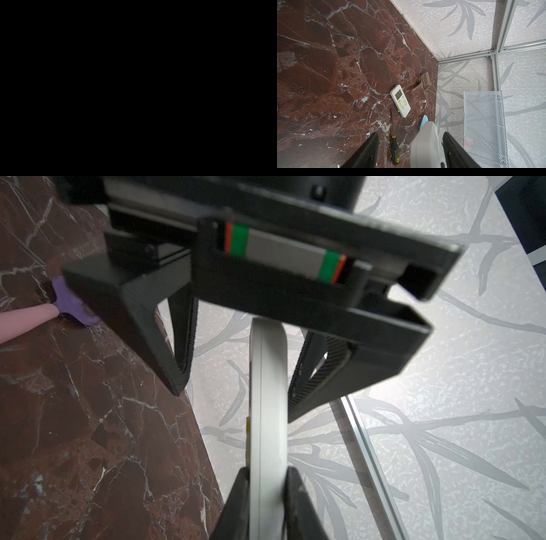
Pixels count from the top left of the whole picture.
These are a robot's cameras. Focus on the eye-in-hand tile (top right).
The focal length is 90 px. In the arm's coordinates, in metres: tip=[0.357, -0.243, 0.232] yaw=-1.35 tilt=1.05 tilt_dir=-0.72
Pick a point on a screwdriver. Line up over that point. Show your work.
Screwdriver: pixel (394, 148)
Going straight down, the gripper lands at: (332, 111)
Gap right in the picture ~ 0.188 m
Gap up in the picture ~ -0.158 m
Picture right, in the arm's axes = (cos(yaw), sin(yaw)) = (cos(-1.35), sin(-1.35)) = (0.219, -0.976)
Picture up, in the arm's axes = (-sin(yaw), cos(yaw)) = (0.976, 0.219)
Move = gap right * picture right + gap up * picture up = 0.188 * (0.219, -0.976) + (-0.158) * (0.976, 0.219) = (-0.113, -0.218) m
New position = tip + move = (0.357, -0.243) + (-0.113, -0.218) = (0.244, -0.461) m
Distance to move = sqrt((-0.113)**2 + (-0.218)**2) = 0.246 m
Lined up before moving (within 0.02 m)? 0.246 >= 0.02, so no
